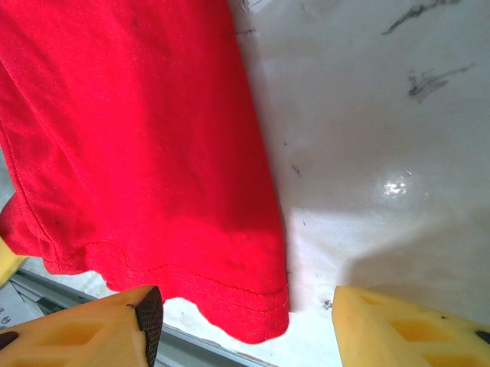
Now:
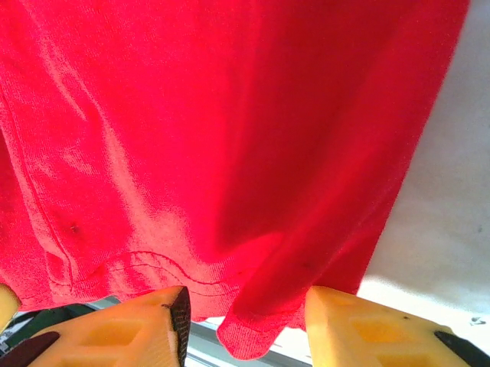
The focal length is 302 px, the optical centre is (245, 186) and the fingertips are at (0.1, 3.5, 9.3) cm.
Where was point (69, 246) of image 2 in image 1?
[53, 235]
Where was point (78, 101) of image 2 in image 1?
[47, 129]
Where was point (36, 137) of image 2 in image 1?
[23, 155]
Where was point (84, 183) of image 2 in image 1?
[59, 190]
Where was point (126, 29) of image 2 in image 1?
[69, 82]
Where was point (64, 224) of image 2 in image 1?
[48, 219]
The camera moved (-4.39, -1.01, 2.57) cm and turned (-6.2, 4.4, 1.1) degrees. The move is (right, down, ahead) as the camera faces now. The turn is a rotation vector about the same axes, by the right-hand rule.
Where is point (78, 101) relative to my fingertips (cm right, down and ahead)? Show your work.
In image 1: (47, 129)
Lens distortion: small
With the camera's turn undone = (47, 129) rotated by (6.2, -4.4, -1.1) degrees = (4, 94)
Shift in x = 4 - 78 = -74 px
Pixels from centre = 4 - 245 = -241 px
Depth = (focal length * move right - pixels from centre * move ahead) / shift = (302 * (-4.39) - (-241) * 2.57) / (-74) = (-1325.78 - (-619.37)) / (-74) = -706.41 / (-74) = 9.5 cm
Right of the camera = (x - centre x) * depth / focal length = (78 - 245) * 9.5 / 302 = -5.3 cm
Down from the camera = (y - centre y) * depth / focal length = (101 - 186) * 9.5 / 302 = -2.7 cm
Offset = (right, down, depth) - fingertips = (-5.3, -2.7, 9.5) - (0.1, 3.5, 9.3) = (-5.4, -6.2, 0.2) cm
Is that point where the fingertips would close? no
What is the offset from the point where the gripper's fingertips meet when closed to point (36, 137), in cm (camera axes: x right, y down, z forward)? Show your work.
In image 1: (23, 155)
Lens distortion: small
With the camera's turn undone = (23, 155) rotated by (6.2, -4.4, -1.1) degrees = (-20, 123)
Shift in x = -20 - 36 = -56 px
Pixels from centre = -20 - 245 = -265 px
Depth = (focal length * move right - pixels from centre * move ahead) / shift = (302 * (-4.39) - (-265) * 2.57) / (-56) = (-1325.78 - (-681.05)) / (-56) = -644.73 / (-56) = 11.5 cm
Right of the camera = (x - centre x) * depth / focal length = (36 - 245) * 11.5 / 302 = -8.0 cm
Down from the camera = (y - centre y) * depth / focal length = (137 - 186) * 11.5 / 302 = -1.9 cm
Offset = (right, down, depth) - fingertips = (-8.0, -1.9, 11.5) - (0.1, 3.5, 9.3) = (-8.1, -5.4, 2.2) cm
Is that point where the fingertips would close? no
